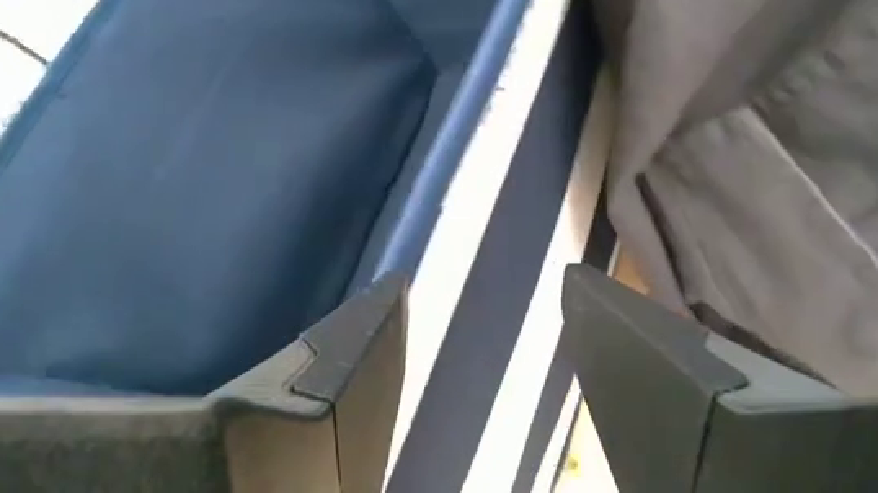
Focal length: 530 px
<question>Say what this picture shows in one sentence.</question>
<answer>A gripper's two jaws are held over the striped side of a blue fabric bin, with greyish-brown cloth to the right.</answer>
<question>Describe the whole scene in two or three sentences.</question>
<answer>The smooth, dark blue inside of a fabric bin fills much of the left, and its side has navy and white stripes. Folds of greyish-brown cloth take up the upper right. Two dark gripper jaws reach in from the bottom corners, with a gap between them.</answer>
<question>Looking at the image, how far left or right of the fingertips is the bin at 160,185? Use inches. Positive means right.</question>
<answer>-7.4</answer>
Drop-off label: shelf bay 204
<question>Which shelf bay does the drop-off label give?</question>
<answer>Shelf bay 204</answer>
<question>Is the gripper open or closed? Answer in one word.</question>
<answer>Open</answer>
